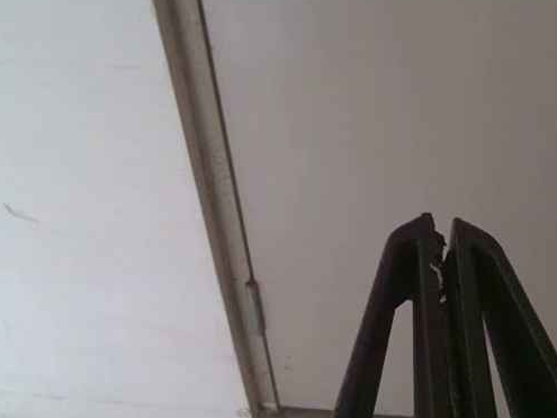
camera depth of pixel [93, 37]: 27.8 inches
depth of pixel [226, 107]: 30.1 inches
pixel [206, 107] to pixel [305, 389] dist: 19.6 inches
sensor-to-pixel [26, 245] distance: 36.2 inches
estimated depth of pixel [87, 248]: 35.7 inches
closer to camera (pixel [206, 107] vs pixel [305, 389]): Pixel [206, 107]
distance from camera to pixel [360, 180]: 31.3 inches
